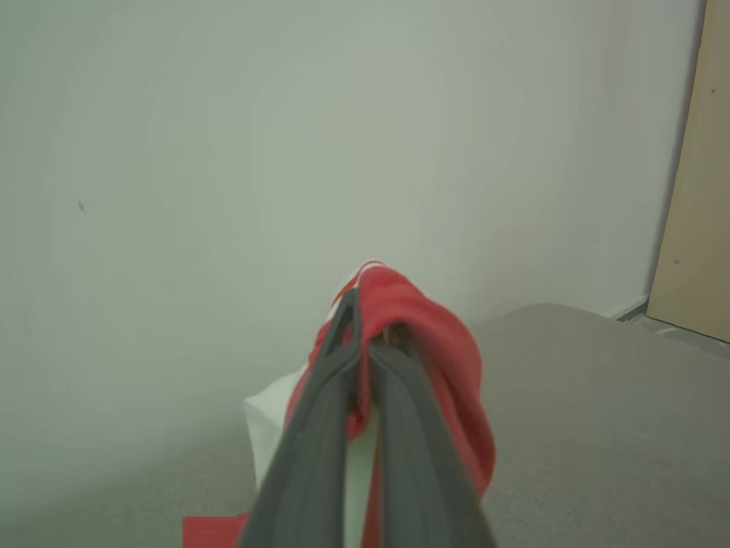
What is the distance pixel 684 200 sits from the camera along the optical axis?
1022 mm

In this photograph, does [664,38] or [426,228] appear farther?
[664,38]

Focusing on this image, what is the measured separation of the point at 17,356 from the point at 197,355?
0.627 ft

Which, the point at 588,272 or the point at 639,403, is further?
the point at 588,272

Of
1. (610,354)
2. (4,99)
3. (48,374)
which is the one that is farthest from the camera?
(610,354)

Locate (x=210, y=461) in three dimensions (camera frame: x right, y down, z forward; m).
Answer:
(-0.154, 0.187, 0.353)

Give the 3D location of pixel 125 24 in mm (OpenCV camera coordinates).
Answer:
(-258, -270, 390)

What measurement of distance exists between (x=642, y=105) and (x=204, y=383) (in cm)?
117.6

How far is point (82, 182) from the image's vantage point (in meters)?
0.392

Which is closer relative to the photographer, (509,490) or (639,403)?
(509,490)

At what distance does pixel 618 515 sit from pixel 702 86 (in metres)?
1.141

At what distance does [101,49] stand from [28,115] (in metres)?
0.101

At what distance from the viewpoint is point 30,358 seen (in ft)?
1.275

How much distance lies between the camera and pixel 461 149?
680 millimetres

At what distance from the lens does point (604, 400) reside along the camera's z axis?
0.402 m

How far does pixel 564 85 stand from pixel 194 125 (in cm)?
73.7

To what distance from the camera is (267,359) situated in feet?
1.793

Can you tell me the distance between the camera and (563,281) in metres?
0.930

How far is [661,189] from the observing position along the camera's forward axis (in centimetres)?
109.7

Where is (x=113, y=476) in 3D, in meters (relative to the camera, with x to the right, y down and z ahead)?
(-0.329, 0.265, 0.453)

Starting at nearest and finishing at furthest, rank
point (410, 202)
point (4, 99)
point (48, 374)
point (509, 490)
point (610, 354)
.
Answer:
point (509, 490) → point (4, 99) → point (48, 374) → point (610, 354) → point (410, 202)

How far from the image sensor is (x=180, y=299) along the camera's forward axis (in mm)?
466

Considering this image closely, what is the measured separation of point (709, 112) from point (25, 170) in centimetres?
139.2
